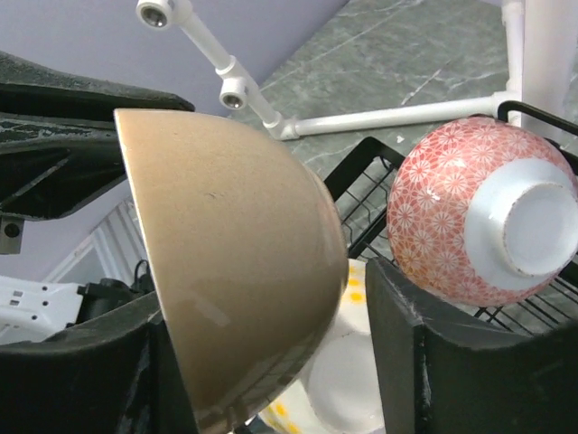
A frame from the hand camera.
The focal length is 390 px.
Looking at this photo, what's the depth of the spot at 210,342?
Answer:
The range from the camera to the spot at 210,342 is 9.3 cm.
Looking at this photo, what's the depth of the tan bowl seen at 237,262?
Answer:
The range from the camera to the tan bowl seen at 237,262 is 9.7 cm.
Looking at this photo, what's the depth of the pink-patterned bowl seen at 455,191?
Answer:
The range from the camera to the pink-patterned bowl seen at 455,191 is 19.1 cm.
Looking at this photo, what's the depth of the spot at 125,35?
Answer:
The range from the camera to the spot at 125,35 is 62.1 cm.
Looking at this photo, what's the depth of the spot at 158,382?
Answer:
The range from the camera to the spot at 158,382 is 7.9 cm.
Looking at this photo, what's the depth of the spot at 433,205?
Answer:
The range from the camera to the spot at 433,205 is 19.7 cm.
